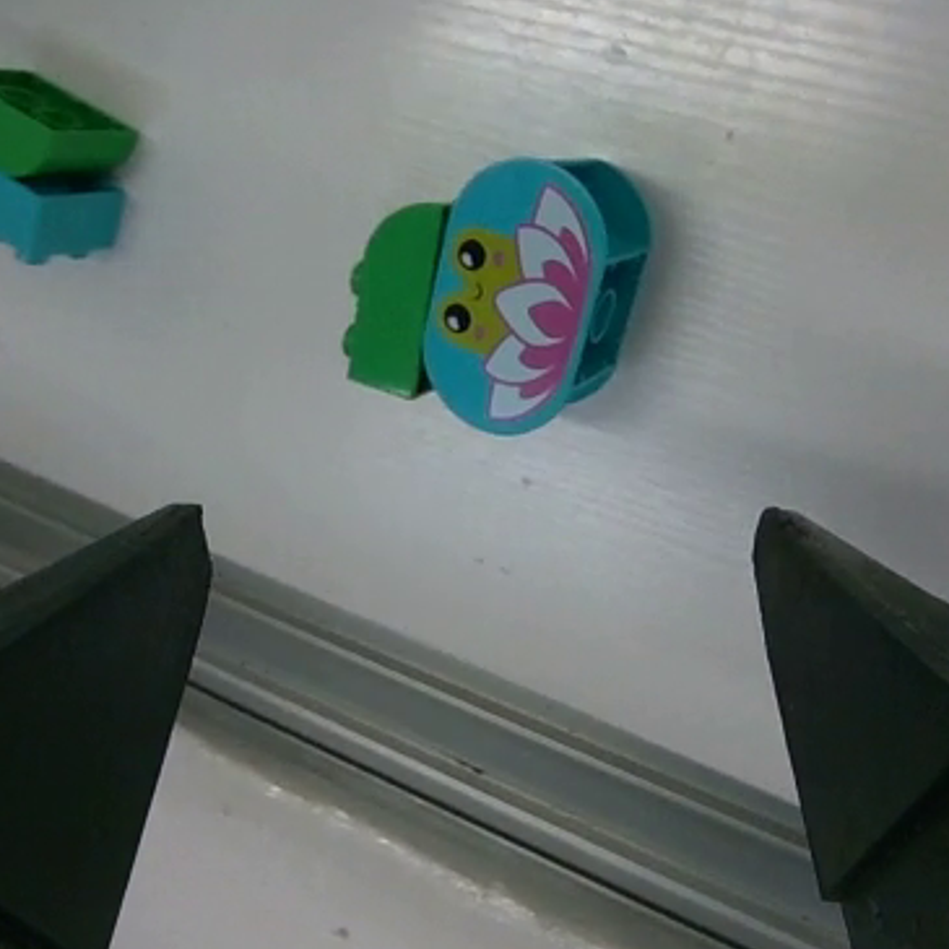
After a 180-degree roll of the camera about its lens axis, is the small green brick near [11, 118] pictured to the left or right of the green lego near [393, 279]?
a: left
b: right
b
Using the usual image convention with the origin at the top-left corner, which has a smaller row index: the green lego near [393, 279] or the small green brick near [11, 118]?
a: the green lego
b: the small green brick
b
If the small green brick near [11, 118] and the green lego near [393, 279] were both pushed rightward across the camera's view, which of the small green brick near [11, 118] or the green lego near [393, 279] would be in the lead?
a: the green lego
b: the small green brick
a
